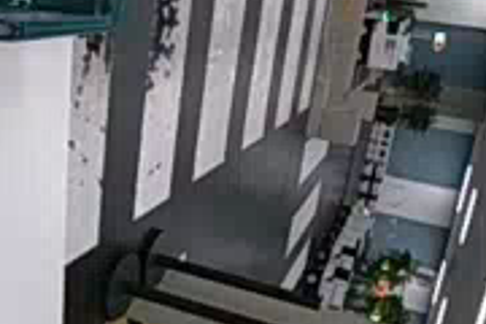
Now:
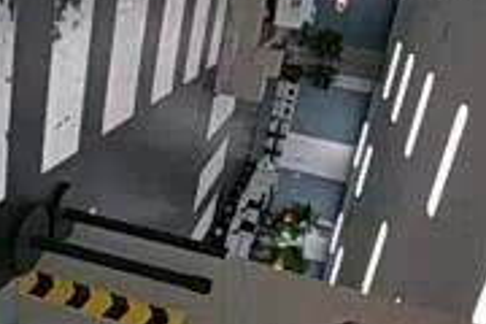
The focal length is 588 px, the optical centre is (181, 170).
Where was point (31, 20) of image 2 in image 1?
[125, 73]
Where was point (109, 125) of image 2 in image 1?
[200, 171]
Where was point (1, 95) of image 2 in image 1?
[96, 144]
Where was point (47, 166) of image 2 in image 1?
[139, 212]
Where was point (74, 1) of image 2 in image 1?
[166, 51]
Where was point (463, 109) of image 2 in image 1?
out of view
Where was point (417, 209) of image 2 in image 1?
out of view
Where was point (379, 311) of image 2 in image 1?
out of view
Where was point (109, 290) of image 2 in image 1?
out of view
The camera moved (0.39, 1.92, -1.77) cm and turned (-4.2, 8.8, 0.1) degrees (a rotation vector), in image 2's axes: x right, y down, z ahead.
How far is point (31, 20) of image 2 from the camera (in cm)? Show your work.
Same point in image 1: (125, 73)
Lens distortion: small
Corrected for the turn = (125, 73) rotated by (4.2, -8.8, -0.1) degrees = (30, 25)
Parallax in y = 25 − 20 = 5 px, too small to triangulate
Estimated depth ≈ 229.8 cm
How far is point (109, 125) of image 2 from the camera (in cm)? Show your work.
Same point in image 1: (200, 171)
Lens distortion: small
Corrected for the turn = (200, 171) rotated by (4.2, -8.8, -0.1) degrees = (109, 128)
Parallax in y = 128 − 125 = 3 px, too small to triangulate
Estimated depth ≈ 352.1 cm
